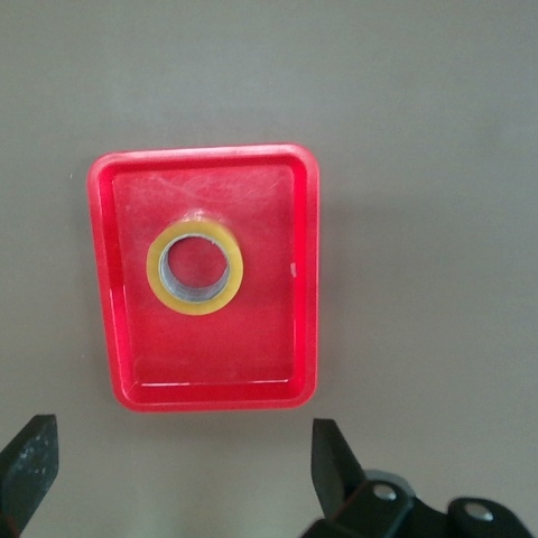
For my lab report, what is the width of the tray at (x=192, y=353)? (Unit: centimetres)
26.9 cm

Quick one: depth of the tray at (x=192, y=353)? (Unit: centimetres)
58.5 cm

